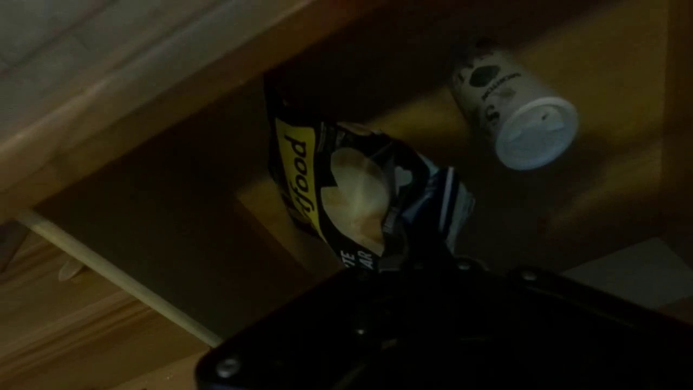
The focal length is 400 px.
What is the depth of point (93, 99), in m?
0.117
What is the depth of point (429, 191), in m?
0.157
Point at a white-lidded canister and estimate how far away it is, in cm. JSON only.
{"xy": [511, 108], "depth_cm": 19.0}
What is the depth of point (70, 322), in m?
0.474
